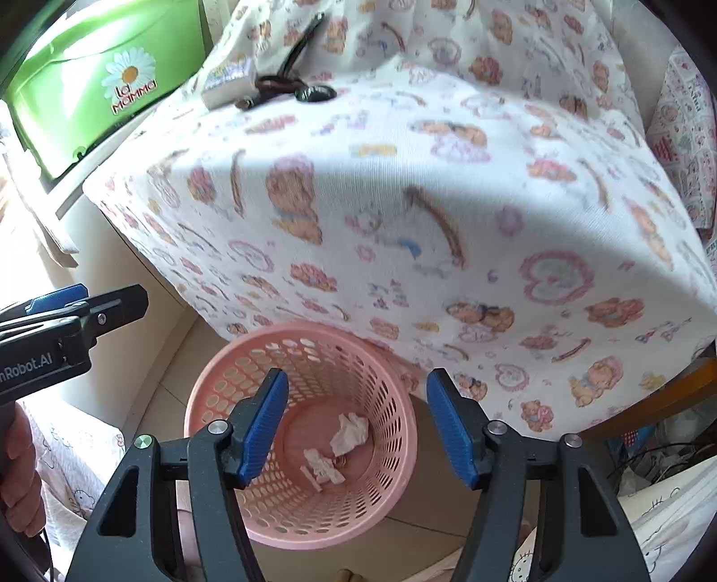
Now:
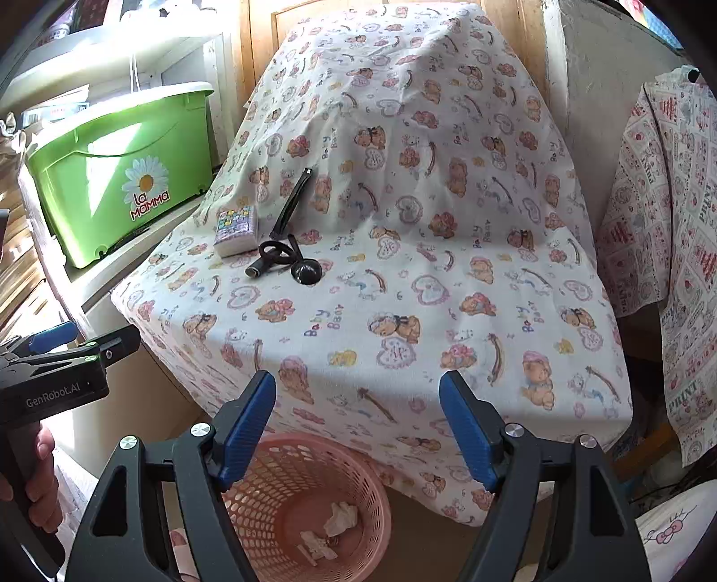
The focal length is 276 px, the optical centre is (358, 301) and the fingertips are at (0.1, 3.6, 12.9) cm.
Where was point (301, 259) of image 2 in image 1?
[309, 86]
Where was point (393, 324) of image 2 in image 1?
[444, 125]
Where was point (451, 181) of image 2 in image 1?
[495, 27]
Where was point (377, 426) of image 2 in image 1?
[423, 281]
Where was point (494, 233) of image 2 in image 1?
[544, 91]
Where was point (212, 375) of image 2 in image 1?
[188, 242]
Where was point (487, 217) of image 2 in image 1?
[537, 72]
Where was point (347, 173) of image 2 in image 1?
[367, 13]
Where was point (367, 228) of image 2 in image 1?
[393, 64]
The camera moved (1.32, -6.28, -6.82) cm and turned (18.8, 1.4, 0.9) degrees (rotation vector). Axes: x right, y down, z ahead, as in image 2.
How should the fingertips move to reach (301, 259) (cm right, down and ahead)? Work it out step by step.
Same point in image 1: (309, 86)
Lens distortion: too large to triangulate
Depth ≈ 28.5 cm
Right of the camera ≈ -6.0 cm
Down from the camera ≈ -4.5 cm
From the fingertips = (right, down, depth) - fingertips = (-6.0, -4.5, 28.5) - (0.1, 3.6, 12.9) = (-6.1, -8.1, 15.6) cm
Between the fingers? no
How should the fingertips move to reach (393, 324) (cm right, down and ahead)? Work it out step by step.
Same point in image 1: (444, 125)
Lens distortion: too large to triangulate
Depth ≈ 20.2 cm
Right of the camera = (x - centre x) * depth / focal length = (393 - 358) * 20.2 / 276 = 2.6 cm
Down from the camera = (y - centre y) * depth / focal length = (324 - 301) * 20.2 / 276 = 1.7 cm
From the fingertips = (right, down, depth) - fingertips = (2.6, 1.7, 20.2) - (0.1, 3.6, 12.9) = (2.5, -1.9, 7.3) cm
Between the fingers? no
